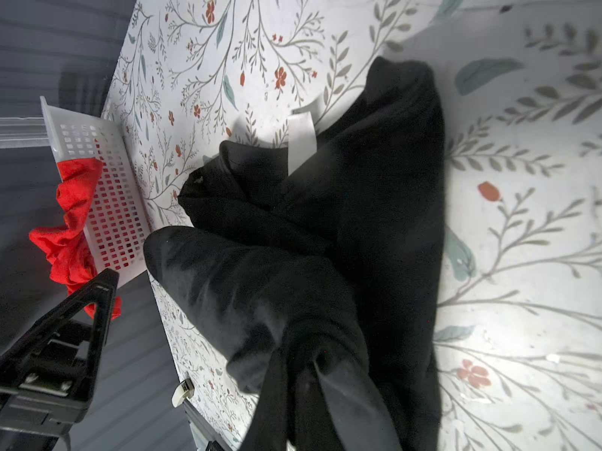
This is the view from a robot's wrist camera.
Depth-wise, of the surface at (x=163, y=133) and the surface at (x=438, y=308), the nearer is the surface at (x=438, y=308).
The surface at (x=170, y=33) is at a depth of 27.3 cm.
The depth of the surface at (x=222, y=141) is 25.5 cm.
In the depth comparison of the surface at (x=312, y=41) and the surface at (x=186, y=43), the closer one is the surface at (x=312, y=41).
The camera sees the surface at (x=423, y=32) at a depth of 11.9 cm.
